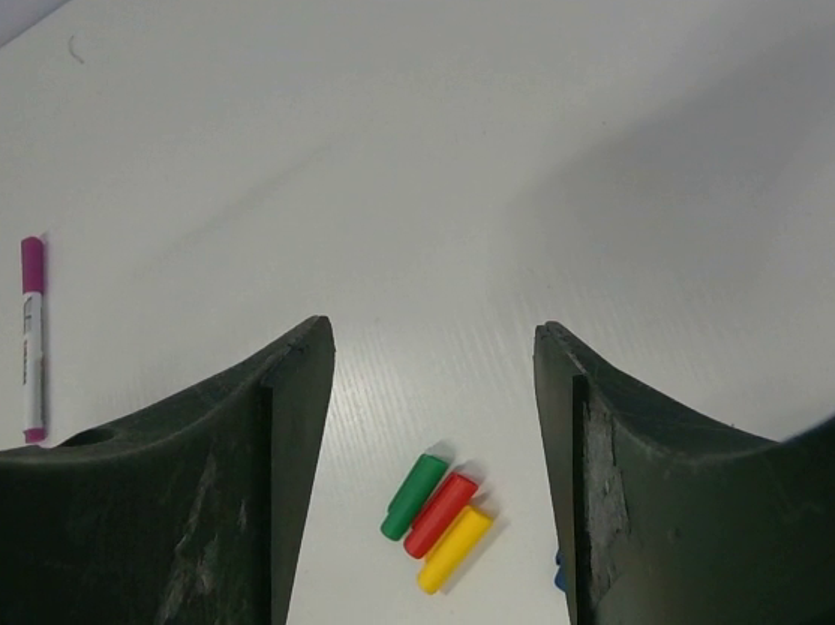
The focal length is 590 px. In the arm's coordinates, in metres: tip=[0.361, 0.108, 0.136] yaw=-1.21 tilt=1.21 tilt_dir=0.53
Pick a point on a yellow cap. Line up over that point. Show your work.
Yellow cap: at (454, 547)
Spot straight below the gripper: (561, 375)
Gap right in the picture ≈ -0.046 m
Gap up in the picture ≈ -0.072 m
Picture right, in the arm's axes = (cos(yaw), sin(yaw)) = (cos(-1.21), sin(-1.21)) = (0.353, -0.936)
Picture up, in the arm's axes = (-sin(yaw), cos(yaw)) = (0.936, 0.353)
Move = gap right × picture right + gap up × picture up = -0.046 × (0.353, -0.936) + (-0.072) × (0.936, 0.353) = (-0.084, 0.018) m
Target = tip + move = (0.361, 0.108) + (-0.084, 0.018) = (0.277, 0.126) m
Length of the move = √((-0.084)² + 0.018²) = 0.086 m
Lined up already (within 0.02 m)? 0.086 ≥ 0.02, so no
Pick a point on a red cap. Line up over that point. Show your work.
Red cap: at (442, 505)
Spot straight below the gripper: (561, 375)
Gap right in the picture ≈ -0.052 m
Gap up in the picture ≈ -0.055 m
Picture right, in the arm's axes = (cos(yaw), sin(yaw)) = (cos(-1.21), sin(-1.21)) = (0.353, -0.936)
Picture up, in the arm's axes = (-sin(yaw), cos(yaw)) = (0.936, 0.353)
Move = gap right × picture right + gap up × picture up = -0.052 × (0.353, -0.936) + (-0.055) × (0.936, 0.353) = (-0.070, 0.029) m
Target = tip + move = (0.361, 0.108) + (-0.070, 0.029) = (0.291, 0.137) m
Length of the move = √((-0.070)² + 0.029²) = 0.076 m
Lined up already (within 0.02 m)? 0.076 ≥ 0.02, so no
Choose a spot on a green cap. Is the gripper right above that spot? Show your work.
Green cap: at (413, 495)
Spot straight below the gripper: (561, 375)
Gap right in the picture ≈ -0.067 m
Gap up in the picture ≈ -0.052 m
Picture right, in the arm's axes = (cos(yaw), sin(yaw)) = (cos(-1.21), sin(-1.21)) = (0.353, -0.936)
Picture up, in the arm's axes = (-sin(yaw), cos(yaw)) = (0.936, 0.353)
Move = gap right × picture right + gap up × picture up = -0.067 × (0.353, -0.936) + (-0.052) × (0.936, 0.353) = (-0.072, 0.044) m
Target = tip + move = (0.361, 0.108) + (-0.072, 0.044) = (0.289, 0.152) m
Length of the move = √((-0.072)² + 0.044²) = 0.084 m
Lined up (within 0.02 m)? 0.084 ≥ 0.02, so no
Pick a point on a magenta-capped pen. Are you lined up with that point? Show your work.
Magenta-capped pen: at (32, 340)
Spot straight below the gripper: (561, 375)
Gap right in the picture ≈ -0.342 m
Gap up in the picture ≈ 0.031 m
Picture right, in the arm's axes = (cos(yaw), sin(yaw)) = (cos(-1.21), sin(-1.21)) = (0.353, -0.936)
Picture up, in the arm's axes = (-sin(yaw), cos(yaw)) = (0.936, 0.353)
Move = gap right × picture right + gap up × picture up = -0.342 × (0.353, -0.936) + 0.031 × (0.936, 0.353) = (-0.092, 0.331) m
Target = tip + move = (0.361, 0.108) + (-0.092, 0.331) = (0.269, 0.439) m
Length of the move = √((-0.092)² + 0.331²) = 0.344 m
Lined up (within 0.02 m)? 0.344 ≥ 0.02, so no
